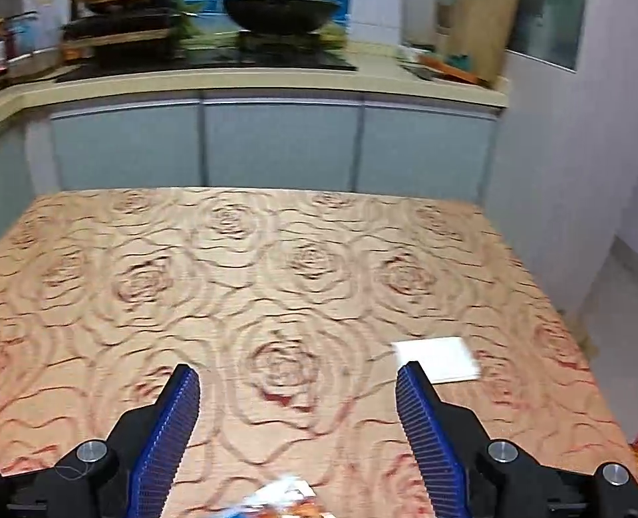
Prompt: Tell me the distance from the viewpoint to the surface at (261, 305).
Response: 35.5 centimetres

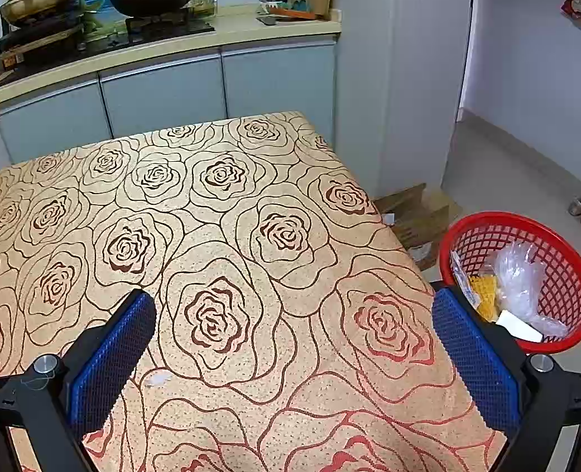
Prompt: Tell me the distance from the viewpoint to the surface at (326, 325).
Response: 27.9 centimetres

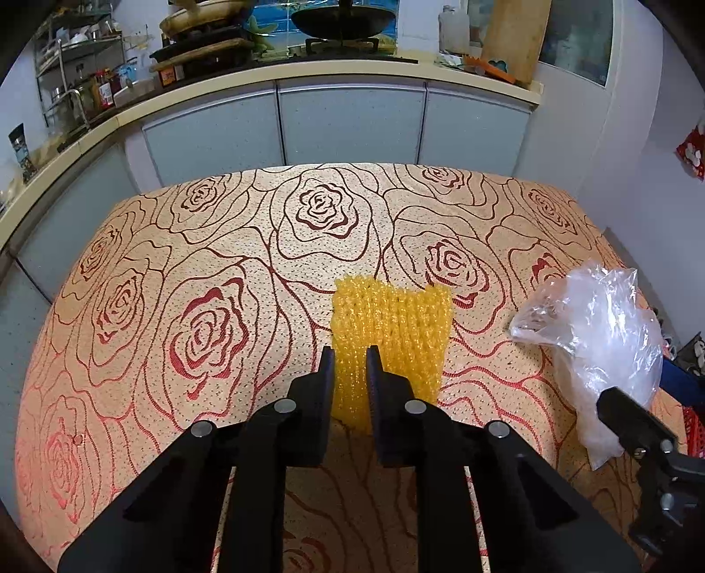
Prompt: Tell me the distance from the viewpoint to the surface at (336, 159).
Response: 64.3 centimetres

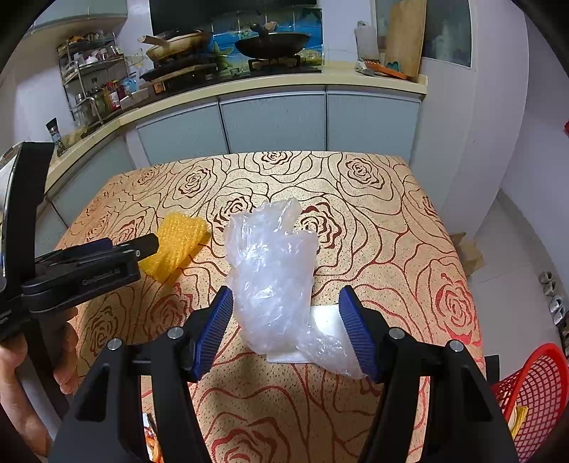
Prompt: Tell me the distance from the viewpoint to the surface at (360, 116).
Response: 65.5 centimetres

